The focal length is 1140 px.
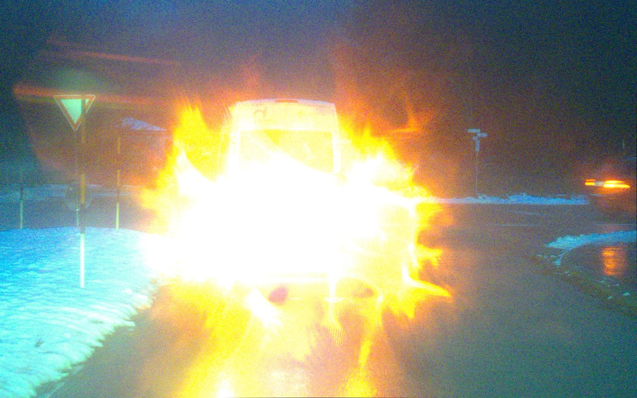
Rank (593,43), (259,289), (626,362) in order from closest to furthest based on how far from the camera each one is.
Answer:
(626,362) < (259,289) < (593,43)

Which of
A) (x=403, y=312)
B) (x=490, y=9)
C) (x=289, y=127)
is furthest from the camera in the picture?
(x=490, y=9)

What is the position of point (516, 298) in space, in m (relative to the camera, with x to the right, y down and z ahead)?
(2.40, 1.24, 13.66)

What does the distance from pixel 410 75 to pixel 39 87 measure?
3681cm

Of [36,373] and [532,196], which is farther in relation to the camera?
[532,196]

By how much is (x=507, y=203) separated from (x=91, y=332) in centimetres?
3253

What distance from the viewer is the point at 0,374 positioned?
7.67 meters

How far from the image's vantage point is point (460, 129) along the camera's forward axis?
60.6m

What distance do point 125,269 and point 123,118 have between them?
8.93m

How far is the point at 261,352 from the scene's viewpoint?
10681 mm

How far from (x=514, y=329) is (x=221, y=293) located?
115 inches

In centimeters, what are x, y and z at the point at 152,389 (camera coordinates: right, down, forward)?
(-117, 138, 811)

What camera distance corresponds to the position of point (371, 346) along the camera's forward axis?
10178 millimetres

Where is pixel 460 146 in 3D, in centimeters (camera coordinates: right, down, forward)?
(769, -257, 6080)

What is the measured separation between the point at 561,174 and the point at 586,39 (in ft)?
28.5

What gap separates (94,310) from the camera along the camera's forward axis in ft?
35.4

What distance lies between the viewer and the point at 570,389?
8.25m

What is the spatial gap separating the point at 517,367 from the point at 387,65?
175 ft

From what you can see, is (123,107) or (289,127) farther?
(123,107)

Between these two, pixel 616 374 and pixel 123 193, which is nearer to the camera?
pixel 616 374

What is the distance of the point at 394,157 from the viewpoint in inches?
2366

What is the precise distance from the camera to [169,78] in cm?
2352

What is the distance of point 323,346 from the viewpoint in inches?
417
